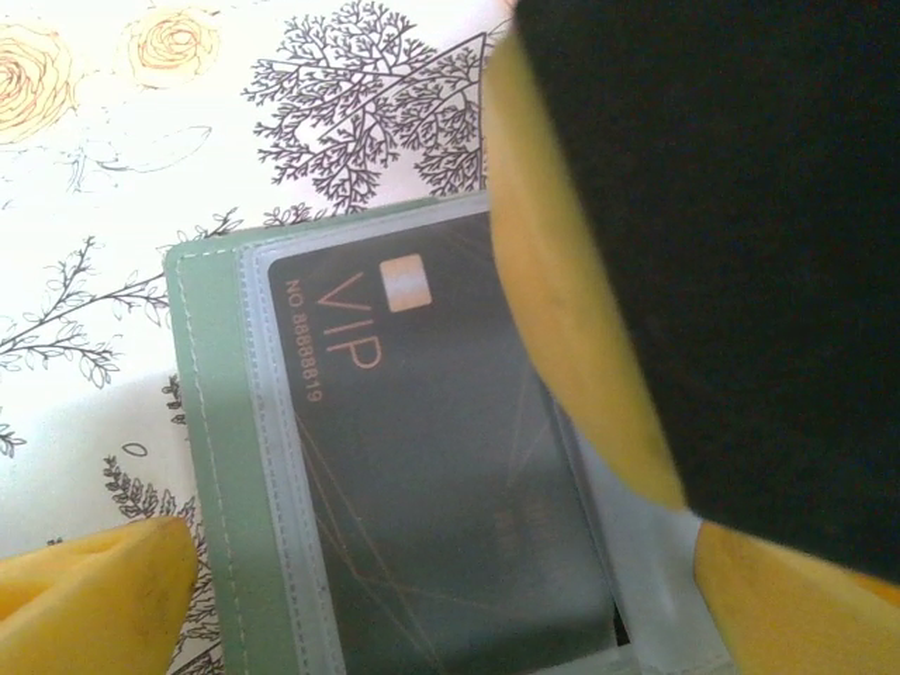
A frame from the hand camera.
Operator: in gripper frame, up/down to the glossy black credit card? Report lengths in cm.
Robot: 0.6 cm up
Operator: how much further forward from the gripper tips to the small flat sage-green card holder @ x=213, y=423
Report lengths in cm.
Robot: 1.6 cm
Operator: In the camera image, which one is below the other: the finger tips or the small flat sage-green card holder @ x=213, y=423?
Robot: the finger tips
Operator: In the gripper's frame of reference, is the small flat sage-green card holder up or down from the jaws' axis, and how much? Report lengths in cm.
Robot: 1.2 cm up
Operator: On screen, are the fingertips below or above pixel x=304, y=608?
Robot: above
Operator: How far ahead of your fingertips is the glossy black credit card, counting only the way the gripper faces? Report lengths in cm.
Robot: 1.2 cm
